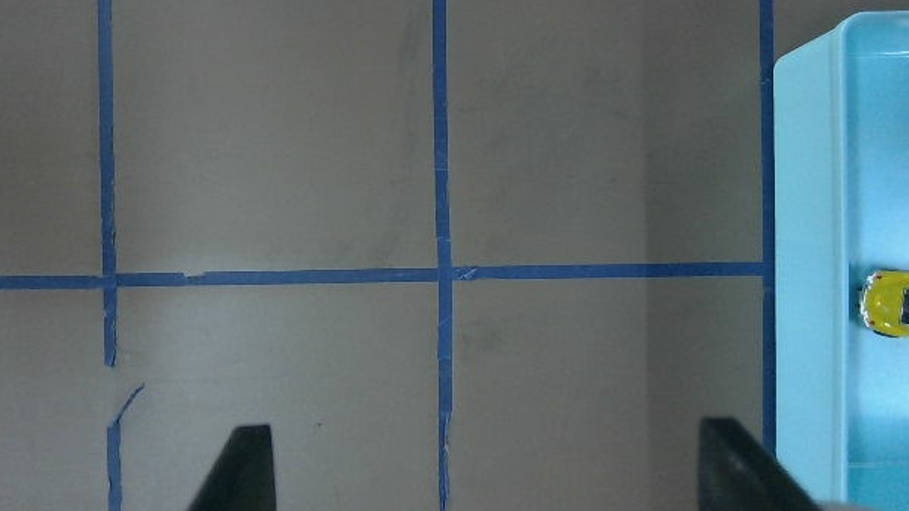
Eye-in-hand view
To be in line with the car, the fingertips should slide 30.5 centimetres to the right.
Measured along the approach axis, the fingertips are short of the car by 32.2 centimetres.
